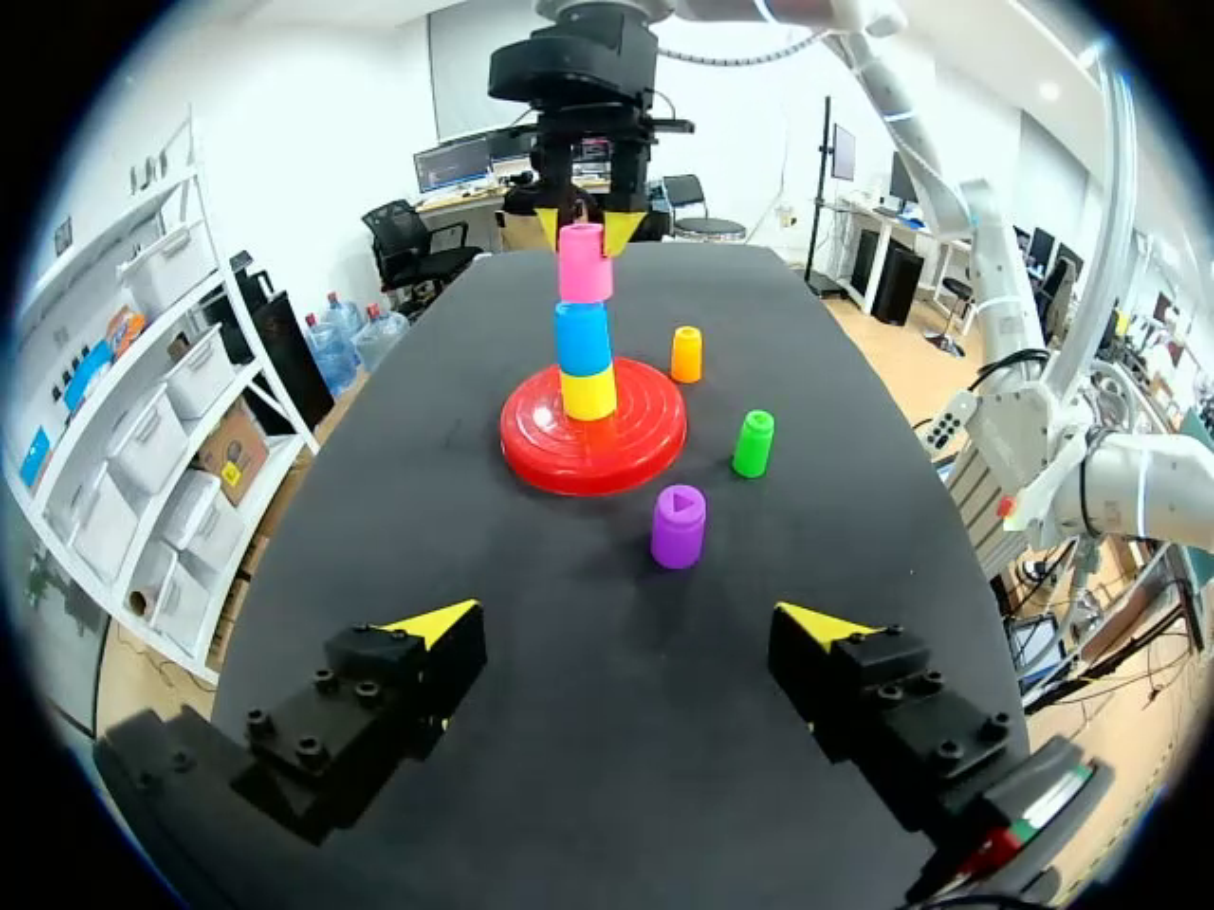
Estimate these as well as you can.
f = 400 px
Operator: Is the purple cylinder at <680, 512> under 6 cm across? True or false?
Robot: true
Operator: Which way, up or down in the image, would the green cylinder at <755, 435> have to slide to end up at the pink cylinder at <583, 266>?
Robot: up
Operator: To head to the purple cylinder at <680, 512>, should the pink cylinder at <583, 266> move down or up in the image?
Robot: down
